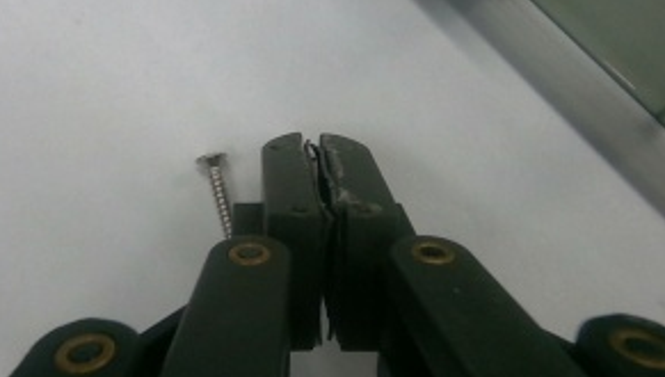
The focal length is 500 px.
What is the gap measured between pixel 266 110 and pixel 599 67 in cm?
7.5

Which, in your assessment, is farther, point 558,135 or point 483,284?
point 558,135

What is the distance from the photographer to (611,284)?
0.365ft

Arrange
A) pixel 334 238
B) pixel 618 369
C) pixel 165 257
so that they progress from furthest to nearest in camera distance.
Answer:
pixel 165 257, pixel 334 238, pixel 618 369

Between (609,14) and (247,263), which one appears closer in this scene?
(247,263)

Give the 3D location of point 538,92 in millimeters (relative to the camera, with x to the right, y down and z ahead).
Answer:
(45, -21, 116)

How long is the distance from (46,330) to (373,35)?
9.9cm

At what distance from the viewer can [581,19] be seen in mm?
118

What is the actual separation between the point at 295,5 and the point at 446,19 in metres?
0.04

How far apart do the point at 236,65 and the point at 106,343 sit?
73 millimetres

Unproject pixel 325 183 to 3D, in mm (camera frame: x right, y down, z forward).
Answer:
(-2, -1, 92)

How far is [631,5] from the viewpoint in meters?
0.12

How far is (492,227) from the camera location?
4.39 inches

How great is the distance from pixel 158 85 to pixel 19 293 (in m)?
0.06

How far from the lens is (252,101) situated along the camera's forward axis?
11.3cm

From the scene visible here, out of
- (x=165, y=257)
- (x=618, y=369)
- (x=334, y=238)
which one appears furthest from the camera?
(x=165, y=257)

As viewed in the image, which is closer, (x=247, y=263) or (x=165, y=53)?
(x=247, y=263)

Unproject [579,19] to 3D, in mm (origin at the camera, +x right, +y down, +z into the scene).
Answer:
(55, -38, 118)

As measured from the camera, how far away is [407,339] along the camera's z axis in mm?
75

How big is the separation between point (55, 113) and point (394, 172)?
79 mm

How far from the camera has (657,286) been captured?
0.11 metres

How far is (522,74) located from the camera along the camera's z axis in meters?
0.12

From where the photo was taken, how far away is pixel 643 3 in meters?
0.12
